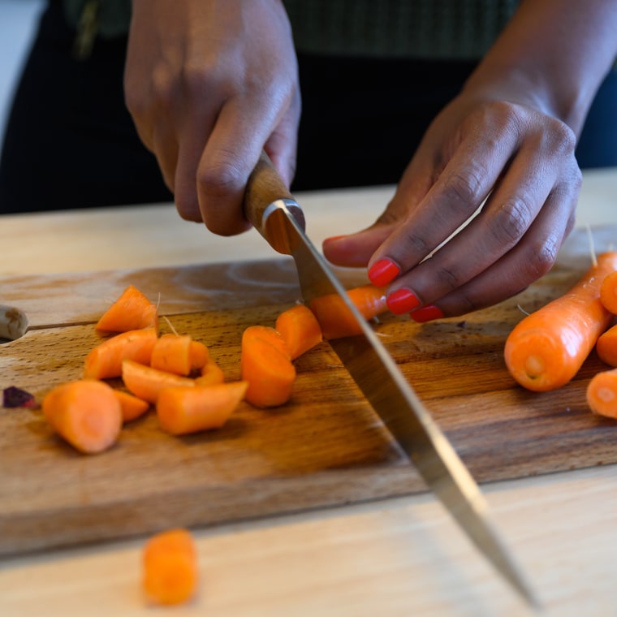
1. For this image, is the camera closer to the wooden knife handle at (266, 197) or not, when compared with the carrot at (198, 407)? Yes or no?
no
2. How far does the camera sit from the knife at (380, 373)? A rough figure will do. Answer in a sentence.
The knife at (380, 373) lies at roughly 499 mm from the camera.
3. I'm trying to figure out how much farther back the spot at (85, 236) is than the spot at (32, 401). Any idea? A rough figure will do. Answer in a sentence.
Compared with the spot at (32, 401), the spot at (85, 236) is farther from the lens by 219 mm.
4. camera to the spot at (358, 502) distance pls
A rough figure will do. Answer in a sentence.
From the viewpoint of this photo, the spot at (358, 502) is 476 mm away.
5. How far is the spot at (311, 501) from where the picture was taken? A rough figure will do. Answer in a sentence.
The image puts the spot at (311, 501) at a depth of 470 mm.
